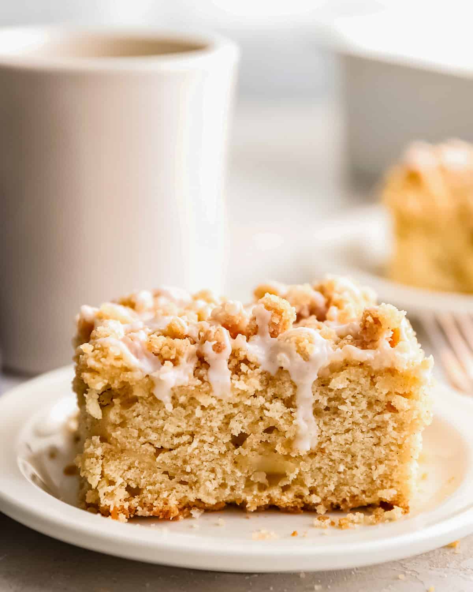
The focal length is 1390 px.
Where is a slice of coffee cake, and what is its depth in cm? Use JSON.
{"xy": [248, 402], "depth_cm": 29.3}
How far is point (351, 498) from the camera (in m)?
0.299
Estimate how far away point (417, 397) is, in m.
0.291
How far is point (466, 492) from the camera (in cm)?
28.9
